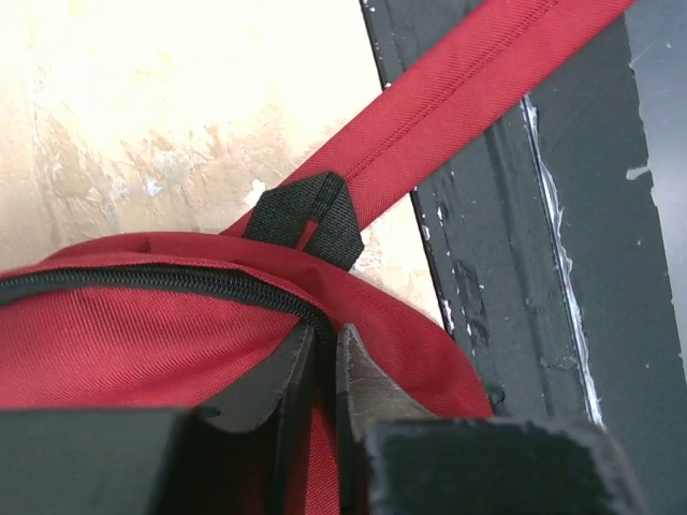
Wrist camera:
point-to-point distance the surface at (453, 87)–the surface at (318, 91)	0.064 metres.
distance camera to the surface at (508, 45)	0.190 metres.
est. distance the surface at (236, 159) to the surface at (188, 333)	0.095 metres.
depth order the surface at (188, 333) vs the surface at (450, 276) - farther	The surface at (450, 276).
